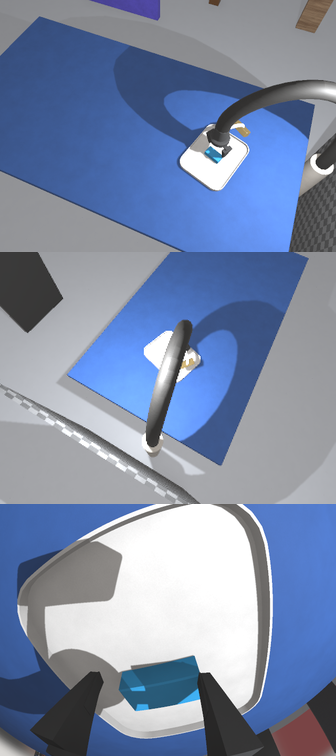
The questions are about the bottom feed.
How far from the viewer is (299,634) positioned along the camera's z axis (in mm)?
133

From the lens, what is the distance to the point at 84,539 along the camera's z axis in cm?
6.8

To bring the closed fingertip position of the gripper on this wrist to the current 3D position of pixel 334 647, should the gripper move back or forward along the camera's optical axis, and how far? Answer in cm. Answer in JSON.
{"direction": "forward", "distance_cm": 5.2}

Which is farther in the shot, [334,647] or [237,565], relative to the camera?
[334,647]

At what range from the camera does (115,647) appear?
0.119m

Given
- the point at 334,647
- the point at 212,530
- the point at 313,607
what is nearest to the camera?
the point at 212,530

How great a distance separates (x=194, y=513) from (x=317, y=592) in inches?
6.06

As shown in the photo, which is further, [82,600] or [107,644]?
[107,644]

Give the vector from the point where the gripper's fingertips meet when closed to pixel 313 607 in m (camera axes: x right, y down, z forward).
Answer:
(0.177, -0.061, 0.007)

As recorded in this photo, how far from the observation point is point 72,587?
92 millimetres

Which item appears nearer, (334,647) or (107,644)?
(107,644)

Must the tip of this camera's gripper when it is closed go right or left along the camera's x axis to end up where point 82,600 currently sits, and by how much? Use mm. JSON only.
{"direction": "left", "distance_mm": 46}

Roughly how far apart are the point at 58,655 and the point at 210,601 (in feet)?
0.467

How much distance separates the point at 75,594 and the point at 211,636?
0.109 metres

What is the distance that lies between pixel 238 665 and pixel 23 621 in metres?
0.203

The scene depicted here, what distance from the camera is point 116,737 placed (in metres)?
0.222

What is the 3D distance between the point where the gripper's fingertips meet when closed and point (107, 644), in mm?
42

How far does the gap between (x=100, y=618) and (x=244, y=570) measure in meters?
0.109

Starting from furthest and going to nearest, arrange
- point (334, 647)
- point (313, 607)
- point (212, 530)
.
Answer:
point (334, 647), point (313, 607), point (212, 530)

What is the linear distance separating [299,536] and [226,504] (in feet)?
0.261

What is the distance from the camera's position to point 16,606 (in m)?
0.094

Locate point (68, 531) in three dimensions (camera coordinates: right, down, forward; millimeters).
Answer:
(-67, -66, 74)

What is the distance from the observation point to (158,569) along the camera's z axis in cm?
9.2

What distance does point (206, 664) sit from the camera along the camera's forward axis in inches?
5.31

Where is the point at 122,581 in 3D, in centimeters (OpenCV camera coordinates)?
(-2.9, -3.2, 9.4)

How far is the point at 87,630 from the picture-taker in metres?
0.109

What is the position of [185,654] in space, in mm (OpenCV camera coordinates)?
(15, 20, 127)
